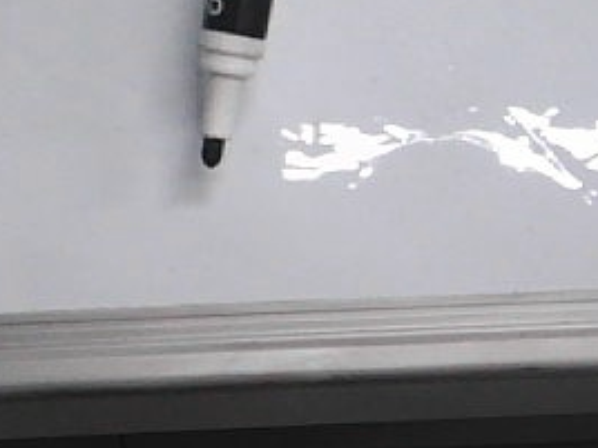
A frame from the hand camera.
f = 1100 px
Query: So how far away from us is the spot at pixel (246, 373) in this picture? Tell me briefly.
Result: Estimated at 26.3 cm.
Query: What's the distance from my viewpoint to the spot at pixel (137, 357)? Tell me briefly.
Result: 26.1 cm or so.
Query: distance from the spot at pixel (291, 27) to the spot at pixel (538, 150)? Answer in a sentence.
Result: That's roughly 6.6 cm.
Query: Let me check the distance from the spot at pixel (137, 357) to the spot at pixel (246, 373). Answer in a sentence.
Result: That's roughly 2.6 cm.
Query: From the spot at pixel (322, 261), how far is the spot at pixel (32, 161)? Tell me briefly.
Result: roughly 7.2 cm
